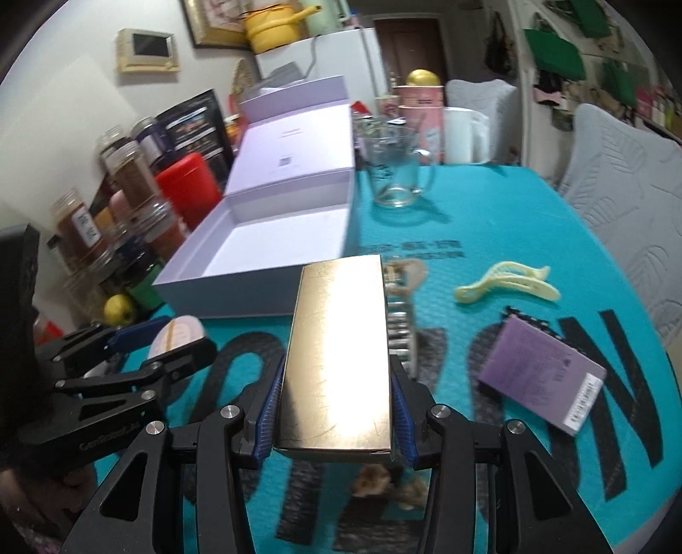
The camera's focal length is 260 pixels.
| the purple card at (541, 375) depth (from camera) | 12.6 centimetres |
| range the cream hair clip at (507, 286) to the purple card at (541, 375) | 10.3 centimetres |
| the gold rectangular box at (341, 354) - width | 4.3 centimetres |
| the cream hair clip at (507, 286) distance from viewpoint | 20.6 centimetres |
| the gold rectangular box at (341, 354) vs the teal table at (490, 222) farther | the teal table |
